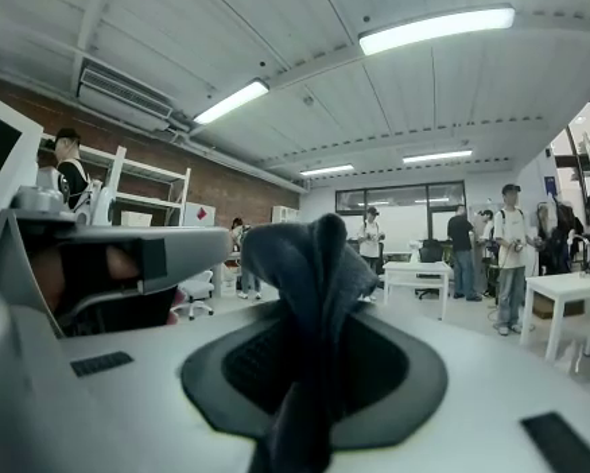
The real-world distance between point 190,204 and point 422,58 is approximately 3.47 meters.
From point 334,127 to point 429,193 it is 2.94 meters.
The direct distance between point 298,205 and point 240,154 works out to 2.35 meters.
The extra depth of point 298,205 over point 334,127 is 3.14 meters.
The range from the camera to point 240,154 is 4.34 meters.
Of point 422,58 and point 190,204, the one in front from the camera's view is point 422,58.
